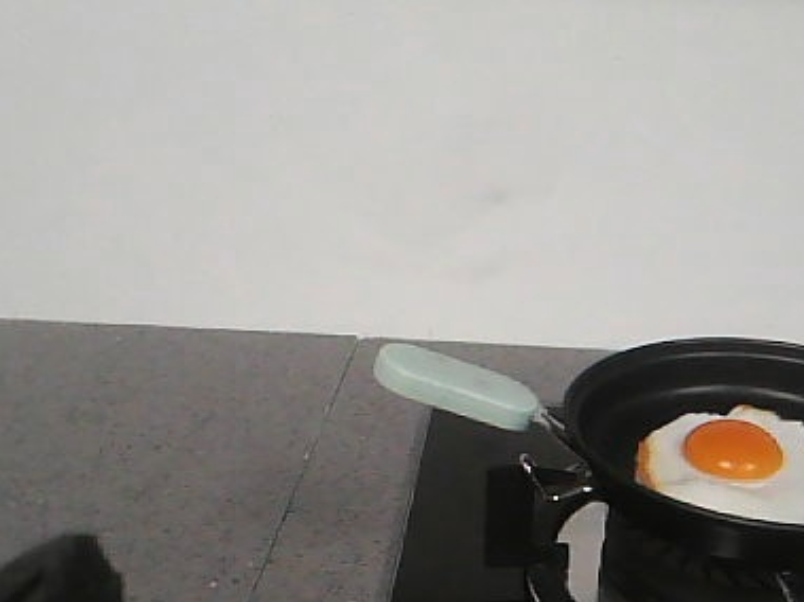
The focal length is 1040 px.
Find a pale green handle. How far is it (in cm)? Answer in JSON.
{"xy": [452, 384], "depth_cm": 38.9}
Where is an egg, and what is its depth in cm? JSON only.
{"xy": [749, 463], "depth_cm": 41.4}
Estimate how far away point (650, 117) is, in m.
0.64
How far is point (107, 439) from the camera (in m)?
0.57
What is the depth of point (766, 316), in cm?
70.4
